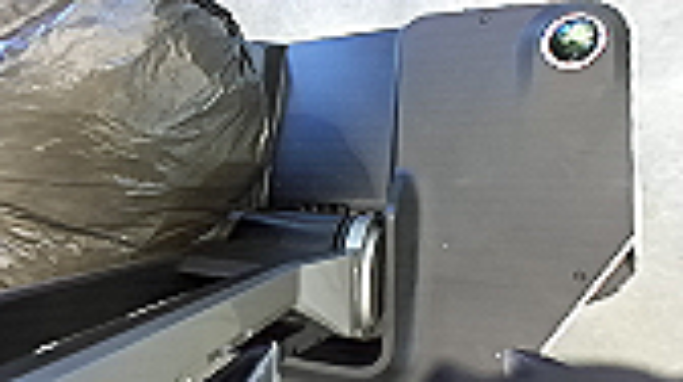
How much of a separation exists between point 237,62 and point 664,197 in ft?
2.08

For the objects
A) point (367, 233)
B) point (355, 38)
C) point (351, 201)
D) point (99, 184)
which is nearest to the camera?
point (99, 184)

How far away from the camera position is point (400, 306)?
0.38 meters

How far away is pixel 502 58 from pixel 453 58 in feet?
0.16

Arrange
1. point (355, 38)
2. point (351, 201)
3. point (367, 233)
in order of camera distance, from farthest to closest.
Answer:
point (355, 38)
point (351, 201)
point (367, 233)

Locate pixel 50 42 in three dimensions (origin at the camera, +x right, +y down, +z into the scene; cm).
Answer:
(-18.0, -9.2, 22.8)

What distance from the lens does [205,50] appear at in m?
0.27

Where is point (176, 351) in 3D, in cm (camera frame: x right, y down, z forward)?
(-7.6, 7.5, 17.0)

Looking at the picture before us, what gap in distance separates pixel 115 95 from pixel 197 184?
0.09m

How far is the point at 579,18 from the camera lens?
355mm

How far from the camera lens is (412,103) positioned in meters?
0.41

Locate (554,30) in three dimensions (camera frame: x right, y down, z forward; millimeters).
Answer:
(212, -159, 363)

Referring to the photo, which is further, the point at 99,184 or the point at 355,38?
the point at 355,38

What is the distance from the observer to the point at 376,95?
0.46 meters

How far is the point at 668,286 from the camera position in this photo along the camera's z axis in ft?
1.81

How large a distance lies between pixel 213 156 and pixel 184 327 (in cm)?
16.5

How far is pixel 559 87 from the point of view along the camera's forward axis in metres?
0.37

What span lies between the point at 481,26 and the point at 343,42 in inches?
7.43

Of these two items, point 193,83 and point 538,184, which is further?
point 538,184

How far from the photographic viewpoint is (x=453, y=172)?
1.285 feet

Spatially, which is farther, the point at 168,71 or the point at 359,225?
the point at 359,225

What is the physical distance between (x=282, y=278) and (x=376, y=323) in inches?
6.27

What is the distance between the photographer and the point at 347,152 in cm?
46.5
